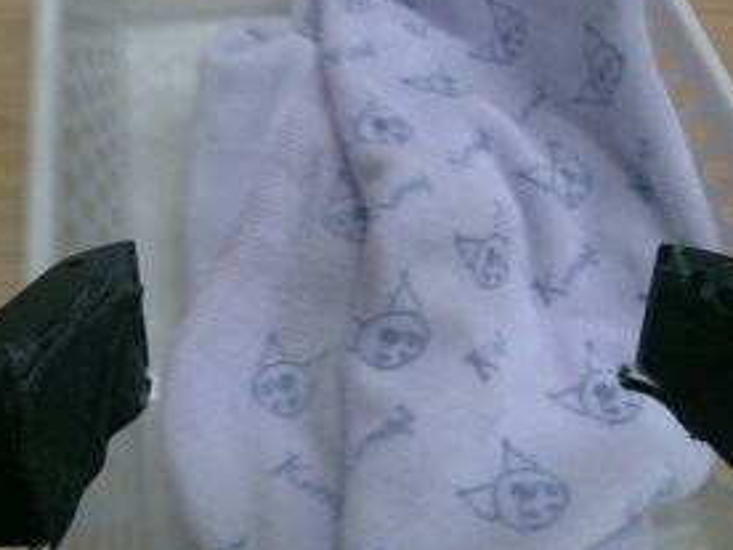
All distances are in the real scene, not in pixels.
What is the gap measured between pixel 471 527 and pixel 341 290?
0.077 m

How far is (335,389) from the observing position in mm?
168

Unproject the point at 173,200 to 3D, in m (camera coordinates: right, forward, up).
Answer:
(-0.078, 0.228, 0.030)

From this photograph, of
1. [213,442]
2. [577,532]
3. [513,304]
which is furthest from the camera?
[513,304]

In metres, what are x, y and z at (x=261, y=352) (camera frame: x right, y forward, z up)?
(-0.034, 0.187, -0.025)

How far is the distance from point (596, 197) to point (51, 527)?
192 mm

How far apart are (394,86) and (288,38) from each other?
0.151 feet

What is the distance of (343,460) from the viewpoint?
155mm

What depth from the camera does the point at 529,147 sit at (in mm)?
209

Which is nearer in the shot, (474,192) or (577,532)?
(577,532)

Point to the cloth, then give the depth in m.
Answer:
(436, 288), 0.169 m

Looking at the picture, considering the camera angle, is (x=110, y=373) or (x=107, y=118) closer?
(x=110, y=373)

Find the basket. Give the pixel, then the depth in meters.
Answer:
(57, 142), 0.145 meters

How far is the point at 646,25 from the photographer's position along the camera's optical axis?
189 millimetres

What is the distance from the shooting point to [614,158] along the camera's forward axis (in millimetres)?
207

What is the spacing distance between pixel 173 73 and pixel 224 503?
187 mm

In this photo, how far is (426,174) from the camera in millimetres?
178

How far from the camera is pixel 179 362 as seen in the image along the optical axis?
7.09 inches

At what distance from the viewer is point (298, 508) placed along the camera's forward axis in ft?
0.498
